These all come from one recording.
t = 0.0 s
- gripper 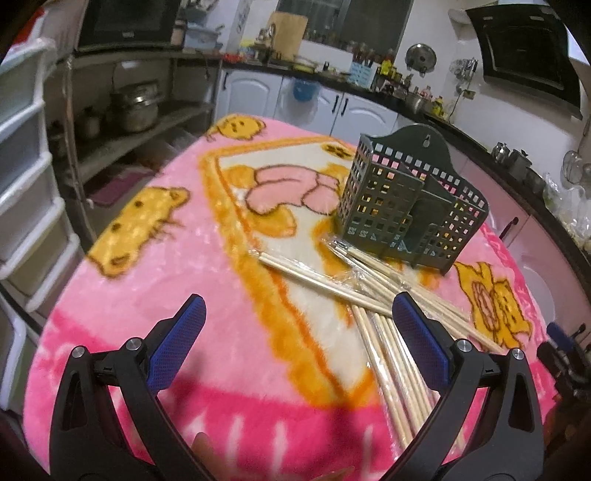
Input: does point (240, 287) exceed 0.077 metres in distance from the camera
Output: yes
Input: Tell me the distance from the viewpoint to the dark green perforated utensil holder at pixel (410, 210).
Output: about 0.235 metres
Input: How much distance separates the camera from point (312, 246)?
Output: about 0.252 metres
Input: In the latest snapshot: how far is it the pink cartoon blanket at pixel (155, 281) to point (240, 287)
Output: about 0.078 metres
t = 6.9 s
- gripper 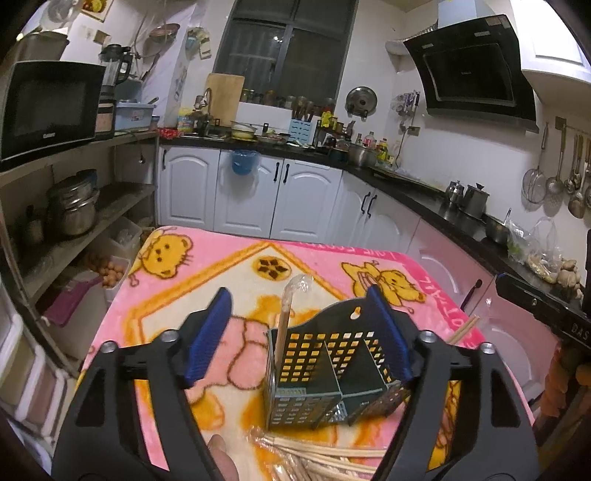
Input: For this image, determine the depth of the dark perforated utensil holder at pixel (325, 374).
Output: about 0.207 metres
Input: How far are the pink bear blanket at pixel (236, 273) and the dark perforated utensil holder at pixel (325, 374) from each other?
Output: about 0.304 metres
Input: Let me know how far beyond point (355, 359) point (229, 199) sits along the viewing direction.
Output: about 1.216 metres
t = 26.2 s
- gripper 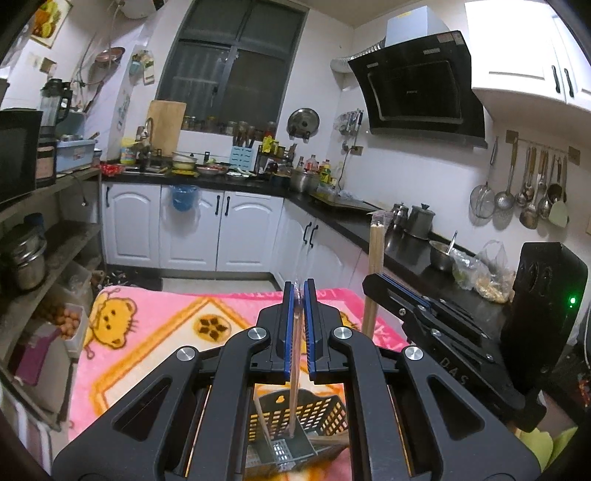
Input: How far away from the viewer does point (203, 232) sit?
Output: about 1.403 metres
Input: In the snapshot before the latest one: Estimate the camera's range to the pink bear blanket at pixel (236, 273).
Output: about 0.461 metres
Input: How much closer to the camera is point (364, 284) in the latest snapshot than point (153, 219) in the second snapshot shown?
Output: 1.185 metres
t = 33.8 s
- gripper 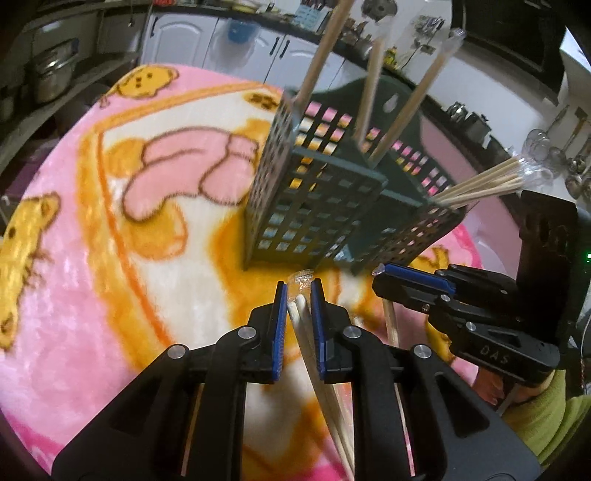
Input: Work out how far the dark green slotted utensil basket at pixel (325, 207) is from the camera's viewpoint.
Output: about 0.143 metres
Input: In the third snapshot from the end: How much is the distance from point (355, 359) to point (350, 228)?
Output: about 1.139 metres
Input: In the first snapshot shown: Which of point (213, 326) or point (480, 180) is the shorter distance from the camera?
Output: point (213, 326)
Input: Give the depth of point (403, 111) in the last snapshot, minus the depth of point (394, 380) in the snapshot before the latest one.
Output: 0.058 metres
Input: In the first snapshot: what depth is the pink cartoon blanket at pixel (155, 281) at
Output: about 0.170 metres
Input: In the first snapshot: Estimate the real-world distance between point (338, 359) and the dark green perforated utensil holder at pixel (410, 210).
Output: about 0.176 metres
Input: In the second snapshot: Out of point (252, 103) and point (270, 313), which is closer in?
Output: point (270, 313)
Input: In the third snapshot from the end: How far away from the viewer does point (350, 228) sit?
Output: about 1.333 metres
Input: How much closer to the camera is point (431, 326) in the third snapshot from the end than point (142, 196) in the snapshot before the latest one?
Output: 0.738 metres
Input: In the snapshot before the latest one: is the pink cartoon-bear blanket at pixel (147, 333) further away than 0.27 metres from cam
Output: yes
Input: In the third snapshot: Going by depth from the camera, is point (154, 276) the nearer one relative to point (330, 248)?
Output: no
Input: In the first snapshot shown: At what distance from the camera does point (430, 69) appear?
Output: about 1.372 metres
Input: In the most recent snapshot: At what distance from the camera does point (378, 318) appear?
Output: about 0.201 metres
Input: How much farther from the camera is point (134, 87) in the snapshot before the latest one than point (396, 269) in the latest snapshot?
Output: 1.058 metres
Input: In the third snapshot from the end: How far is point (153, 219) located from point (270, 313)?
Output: about 1.356 metres
